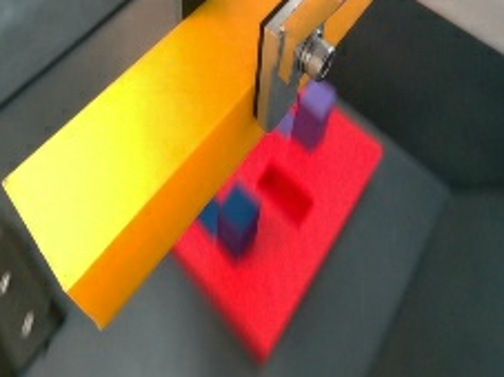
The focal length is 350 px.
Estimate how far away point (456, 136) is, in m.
0.408
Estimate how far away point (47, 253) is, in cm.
10.7
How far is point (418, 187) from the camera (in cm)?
45.1
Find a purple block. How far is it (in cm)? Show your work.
Location: (318, 100)
Opposite edges: (299, 110), (326, 119)
Size in pixels = √((326 - 299)² + (119 - 110)²) = 28 px
Actual size ≈ 3.0 cm
Depth = focal length × actual size / size in pixels = 350 × 3.0 / 28 = 37.5 cm
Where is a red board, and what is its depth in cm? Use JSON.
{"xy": [307, 198], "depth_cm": 39.6}
